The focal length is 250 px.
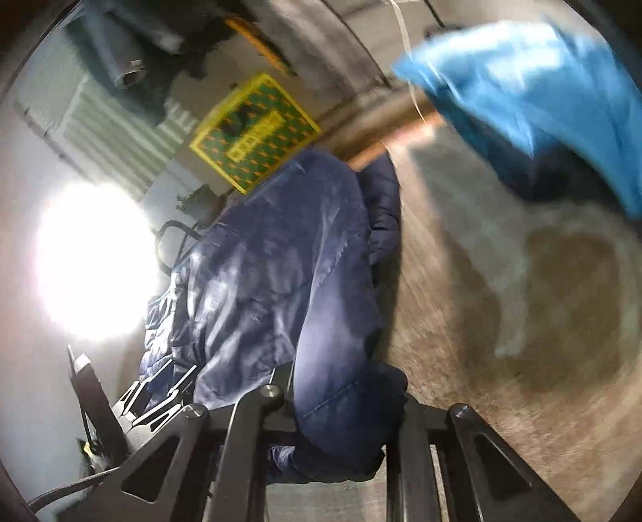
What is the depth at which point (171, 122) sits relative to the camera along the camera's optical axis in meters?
0.590

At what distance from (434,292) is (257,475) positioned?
14.7 centimetres

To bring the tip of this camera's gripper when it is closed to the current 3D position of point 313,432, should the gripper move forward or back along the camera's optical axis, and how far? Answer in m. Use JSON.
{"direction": "back", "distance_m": 0.057}

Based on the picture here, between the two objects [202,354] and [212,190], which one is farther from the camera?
[212,190]

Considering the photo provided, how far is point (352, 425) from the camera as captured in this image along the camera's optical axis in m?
0.069

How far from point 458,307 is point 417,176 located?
0.148 m

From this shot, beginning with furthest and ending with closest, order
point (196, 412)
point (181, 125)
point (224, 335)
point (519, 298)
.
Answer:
point (181, 125)
point (224, 335)
point (519, 298)
point (196, 412)

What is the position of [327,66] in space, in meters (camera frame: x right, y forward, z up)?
(0.006, 0.434, 0.501)

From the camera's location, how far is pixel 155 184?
0.761m

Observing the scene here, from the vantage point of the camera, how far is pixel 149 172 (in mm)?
686

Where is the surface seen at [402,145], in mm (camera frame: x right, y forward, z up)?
(98, 271, 166)

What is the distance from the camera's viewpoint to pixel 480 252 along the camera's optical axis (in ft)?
0.482

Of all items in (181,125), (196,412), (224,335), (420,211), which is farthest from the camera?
(181,125)

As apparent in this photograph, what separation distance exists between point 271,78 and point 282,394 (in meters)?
0.778

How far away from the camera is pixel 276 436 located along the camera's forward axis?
7.1 cm

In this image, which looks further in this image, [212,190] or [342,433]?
[212,190]

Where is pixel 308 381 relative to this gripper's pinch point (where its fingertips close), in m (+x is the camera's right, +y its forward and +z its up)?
(-0.007, -0.046, -0.001)

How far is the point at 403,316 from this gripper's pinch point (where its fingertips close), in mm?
61

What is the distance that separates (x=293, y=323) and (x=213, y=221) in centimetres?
83.8

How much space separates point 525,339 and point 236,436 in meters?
0.146

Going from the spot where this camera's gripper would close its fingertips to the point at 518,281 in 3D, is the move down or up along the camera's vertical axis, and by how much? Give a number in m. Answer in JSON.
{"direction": "up", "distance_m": 0.033}

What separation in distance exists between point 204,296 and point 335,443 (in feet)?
0.981

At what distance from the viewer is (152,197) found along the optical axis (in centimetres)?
79.5

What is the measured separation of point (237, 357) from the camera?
0.735ft

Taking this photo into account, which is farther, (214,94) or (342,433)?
(214,94)

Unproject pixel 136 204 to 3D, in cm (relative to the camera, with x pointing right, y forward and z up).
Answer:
(-76.4, 75.8, 28.9)

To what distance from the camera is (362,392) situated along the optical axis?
71mm
